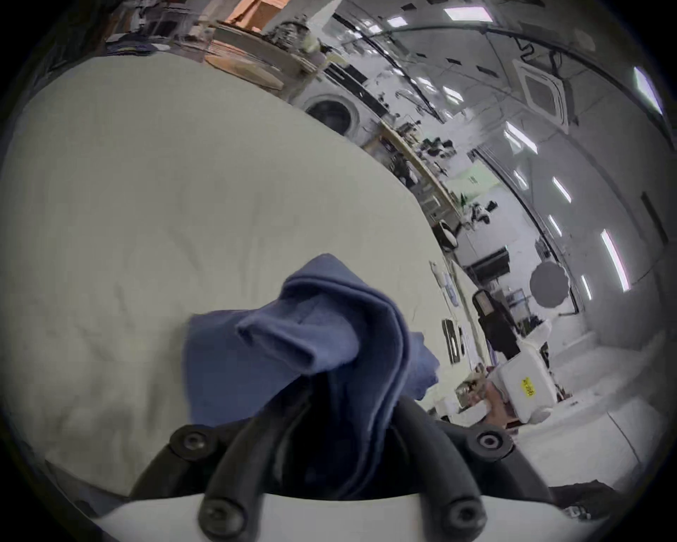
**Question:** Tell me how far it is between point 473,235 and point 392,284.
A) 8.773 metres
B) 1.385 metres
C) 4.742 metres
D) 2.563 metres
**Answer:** C

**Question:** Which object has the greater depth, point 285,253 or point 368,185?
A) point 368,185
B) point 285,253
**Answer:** A

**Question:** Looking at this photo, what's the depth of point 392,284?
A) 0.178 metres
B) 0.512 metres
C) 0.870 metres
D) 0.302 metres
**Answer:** B

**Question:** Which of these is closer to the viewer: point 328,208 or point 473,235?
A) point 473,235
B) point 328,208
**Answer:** B

